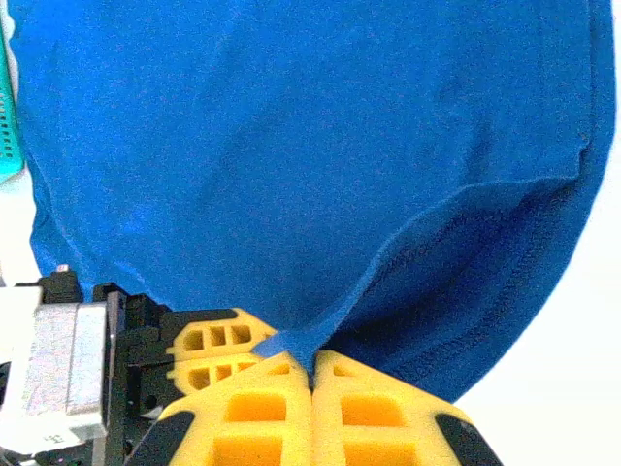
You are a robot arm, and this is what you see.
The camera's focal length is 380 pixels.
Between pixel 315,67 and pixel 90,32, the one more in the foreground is pixel 315,67.
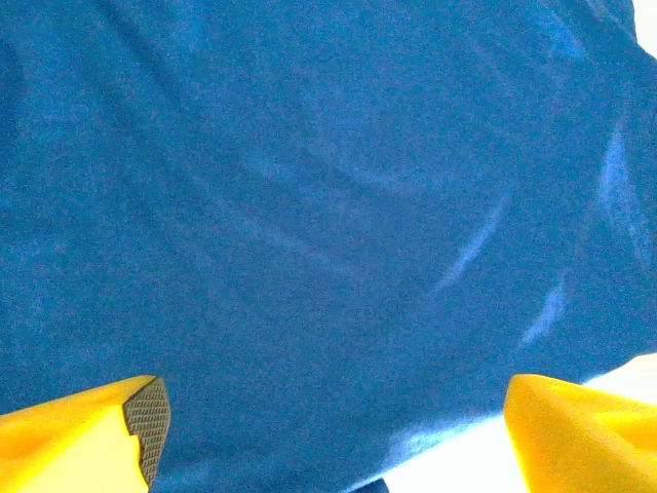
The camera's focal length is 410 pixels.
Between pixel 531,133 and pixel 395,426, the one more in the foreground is pixel 395,426.
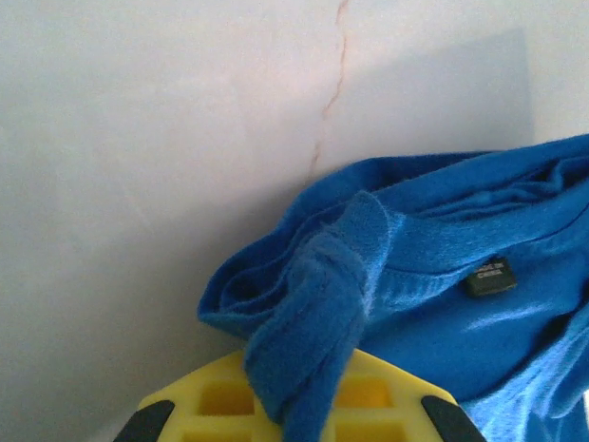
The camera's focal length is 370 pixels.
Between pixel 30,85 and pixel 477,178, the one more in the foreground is pixel 30,85.
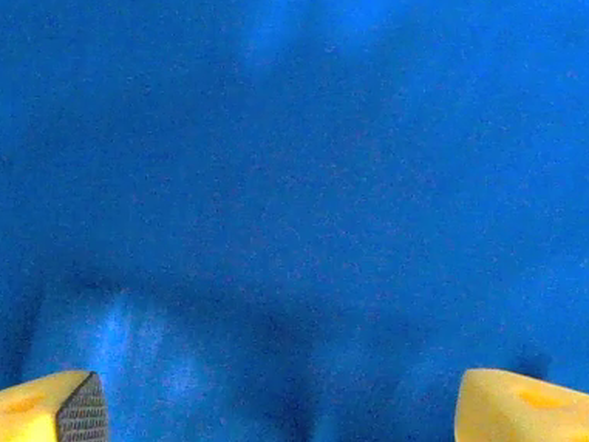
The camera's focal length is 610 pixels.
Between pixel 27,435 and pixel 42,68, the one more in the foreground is pixel 27,435.
